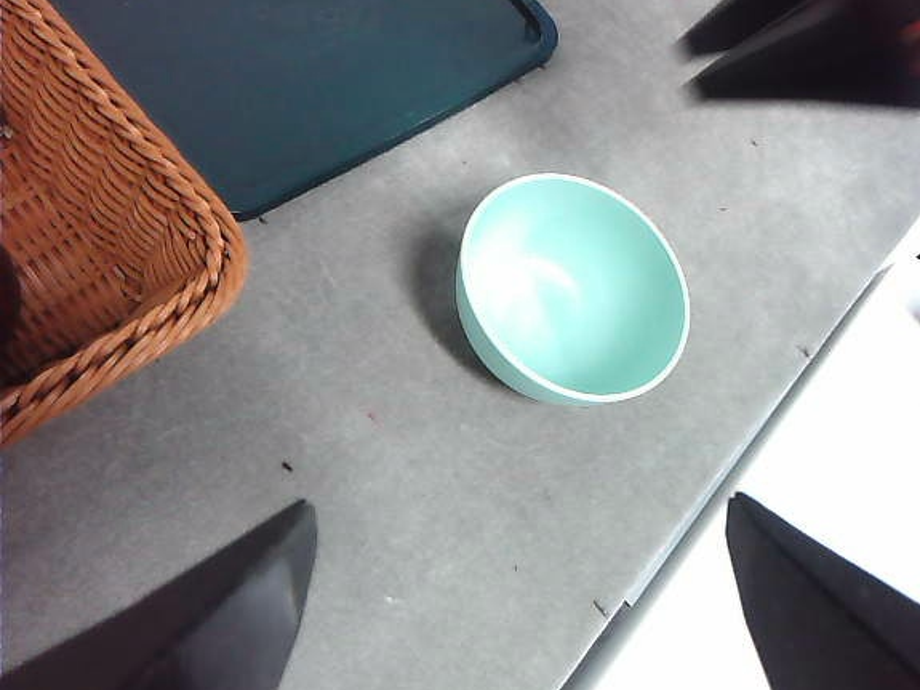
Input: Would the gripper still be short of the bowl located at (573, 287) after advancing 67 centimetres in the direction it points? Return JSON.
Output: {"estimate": false}
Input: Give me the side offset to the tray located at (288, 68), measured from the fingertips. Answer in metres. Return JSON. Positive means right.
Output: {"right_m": -0.127}
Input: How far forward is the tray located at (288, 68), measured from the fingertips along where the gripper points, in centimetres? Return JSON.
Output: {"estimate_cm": 31.2}
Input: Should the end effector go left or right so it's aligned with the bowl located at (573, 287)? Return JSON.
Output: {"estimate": "right"}
